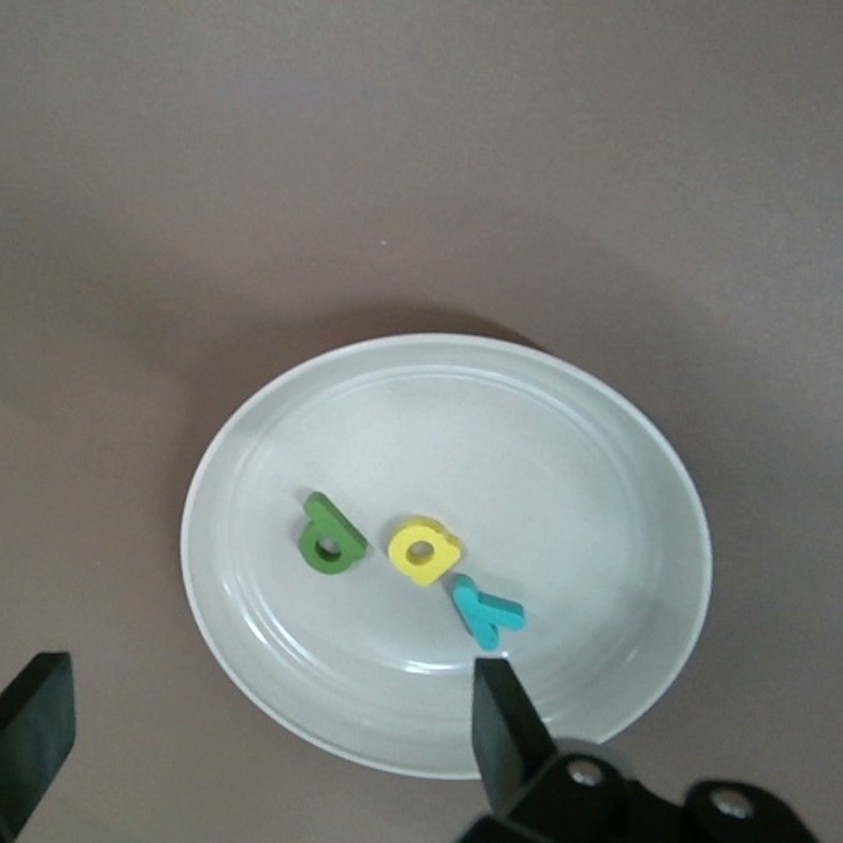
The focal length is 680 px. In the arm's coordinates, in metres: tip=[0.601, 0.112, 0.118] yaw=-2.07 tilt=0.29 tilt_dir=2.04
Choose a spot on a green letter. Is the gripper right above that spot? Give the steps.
Green letter: pixel (329, 536)
Spot straight below the gripper: (342, 474)
Offset right in the picture ≈ -0.005 m
Offset up in the picture ≈ -0.026 m
Picture right, in the arm's axes = (cos(yaw), sin(yaw)) = (cos(-2.07), sin(-2.07)) = (-0.479, -0.878)
Picture up, in the arm's axes = (-sin(yaw), cos(yaw)) = (0.878, -0.479)
Move = offset right × picture right + offset up × picture up = -0.005 × (-0.479, -0.878) + (-0.026) × (0.878, -0.479) = (-0.020, 0.017) m
Target = tip + move = (0.601, 0.112) + (-0.020, 0.017) = (0.581, 0.129) m
Length of the move = √((-0.020)² + 0.017²) = 0.026 m
Lined up (within 0.02 m)? 0.026 ≥ 0.02, so no
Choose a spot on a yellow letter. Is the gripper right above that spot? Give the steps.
Yellow letter: pixel (424, 550)
Spot straight below the gripper: (342, 474)
Offset right in the picture ≈ 0.033 m
Offset up in the picture ≈ -0.032 m
Picture right, in the arm's axes = (cos(yaw), sin(yaw)) = (cos(-2.07), sin(-2.07)) = (-0.479, -0.878)
Picture up, in the arm's axes = (-sin(yaw), cos(yaw)) = (0.878, -0.479)
Move = offset right × picture right + offset up × picture up = 0.033 × (-0.479, -0.878) + (-0.032) × (0.878, -0.479) = (-0.044, -0.014) m
Target = tip + move = (0.601, 0.112) + (-0.044, -0.014) = (0.557, 0.098) m
Length of the move = √((-0.044)² + (-0.014)²) = 0.046 m
Lined up (within 0.02 m)? 0.046 ≥ 0.02, so no
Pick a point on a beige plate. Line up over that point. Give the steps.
Beige plate: pixel (636, 441)
Spot straight below the gripper: (342, 474)
Offset right in the picture ≈ 0.103 m
Offset up in the picture ≈ 0.026 m
Picture right, in the arm's axes = (cos(yaw), sin(yaw)) = (cos(-2.07), sin(-2.07)) = (-0.479, -0.878)
Picture up, in the arm's axes = (-sin(yaw), cos(yaw)) = (0.878, -0.479)
Move = offset right × picture right + offset up × picture up = 0.103 × (-0.479, -0.878) + 0.026 × (0.878, -0.479) = (-0.027, -0.103) m
Target = tip + move = (0.601, 0.112) + (-0.027, -0.103) = (0.574, 0.009) m
Length of the move = √((-0.027)² + (-0.103)²) = 0.106 m
Lined up to begin with (within 0.02 m)? 0.106 ≥ 0.02, so no
